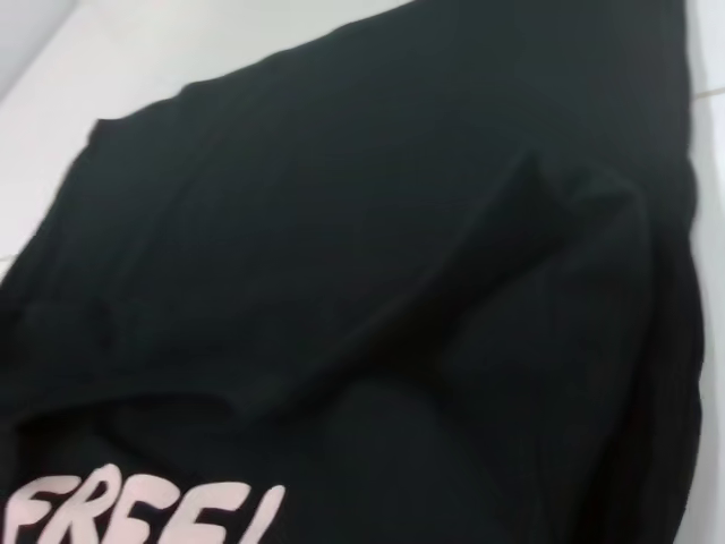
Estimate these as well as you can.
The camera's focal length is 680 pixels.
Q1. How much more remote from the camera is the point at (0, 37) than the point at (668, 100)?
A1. ~60.1 cm

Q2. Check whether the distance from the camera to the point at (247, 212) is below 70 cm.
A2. Yes

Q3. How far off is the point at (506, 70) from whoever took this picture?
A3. ~41.7 cm

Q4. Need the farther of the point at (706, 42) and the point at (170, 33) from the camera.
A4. The point at (170, 33)

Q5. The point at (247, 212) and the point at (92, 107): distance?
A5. ~37.8 cm

